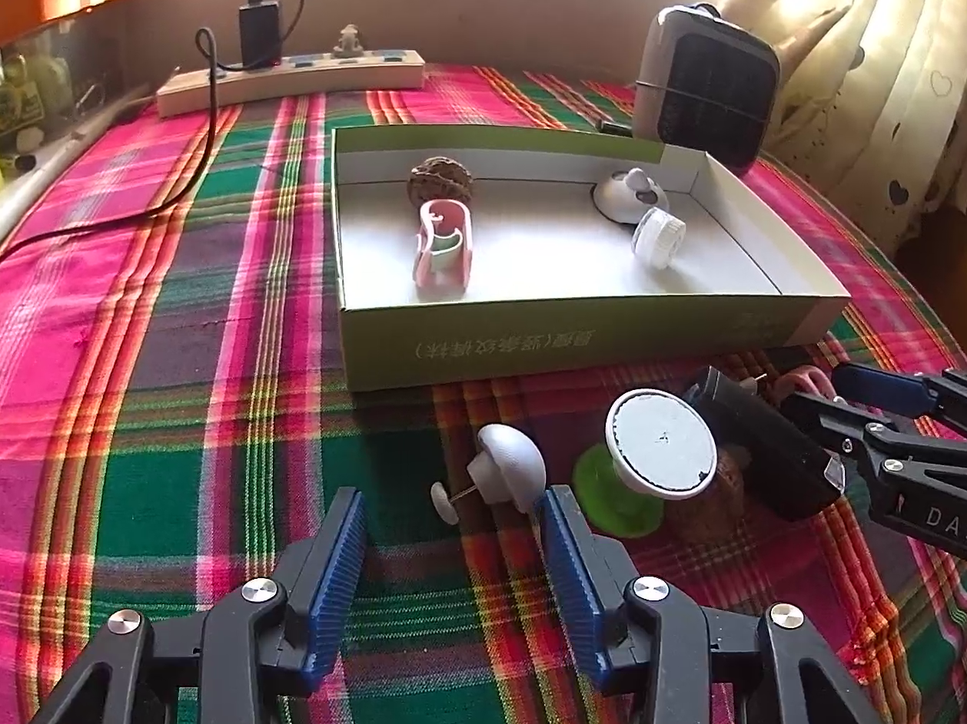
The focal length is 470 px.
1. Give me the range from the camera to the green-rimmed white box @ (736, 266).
Close to 23.1 cm.
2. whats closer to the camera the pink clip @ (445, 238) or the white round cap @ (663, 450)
It's the white round cap.
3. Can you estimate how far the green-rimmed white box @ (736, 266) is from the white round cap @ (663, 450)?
Approximately 18.1 cm.
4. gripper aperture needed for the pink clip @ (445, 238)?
It's about 2.2 cm across.
